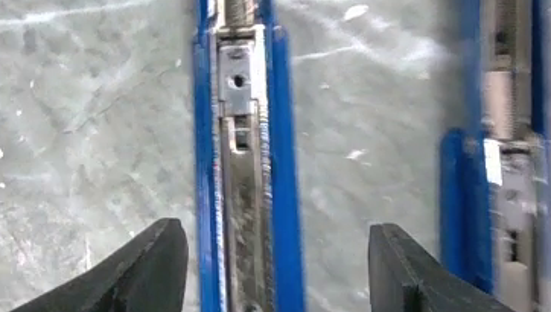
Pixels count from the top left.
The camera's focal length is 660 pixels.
the surface at x=78, y=134 depth	22.7 centimetres
sensor-to-surface at x=305, y=128 distance	22.6 centimetres
the surface at x=221, y=64 distance to camera	21.1 centimetres
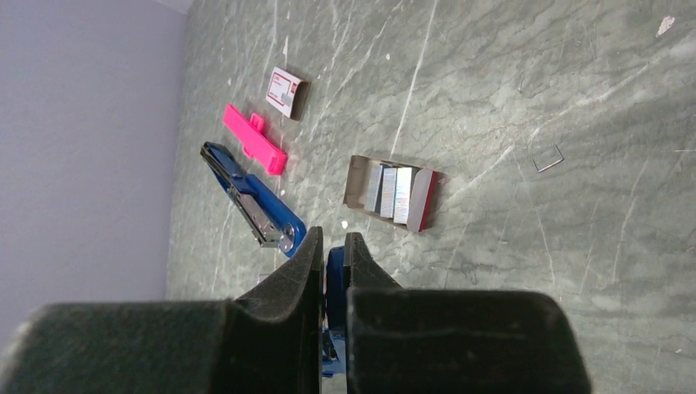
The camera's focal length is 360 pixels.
the surface at x=127, y=194 depth	74.1 centimetres
sensor-to-surface at x=15, y=219 distance	63.0 centimetres
the surface at x=148, y=246 distance to camera	75.9 centimetres
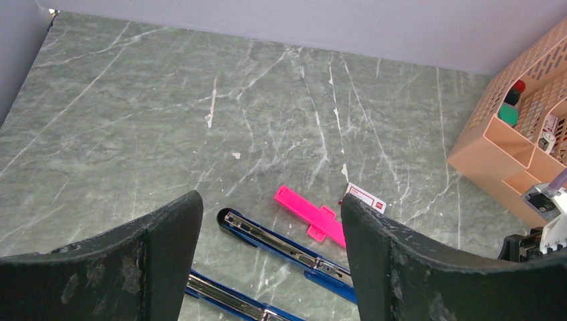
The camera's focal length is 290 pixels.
the surface at x=94, y=227 depth	36.1 centimetres
sensor-to-surface at x=156, y=192 distance	39.8 centimetres
the surface at x=120, y=62 distance to camera	48.4 centimetres
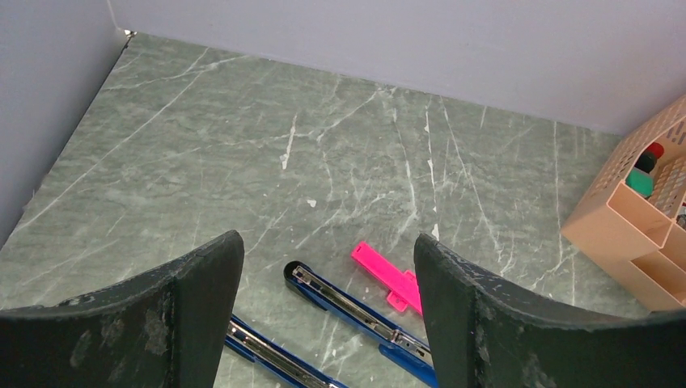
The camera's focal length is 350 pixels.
the surface at x=640, y=94 depth	62.5 centimetres
sensor-to-surface at x=115, y=348 distance	6.6 centimetres
the surface at x=188, y=78 distance to camera	54.3 centimetres
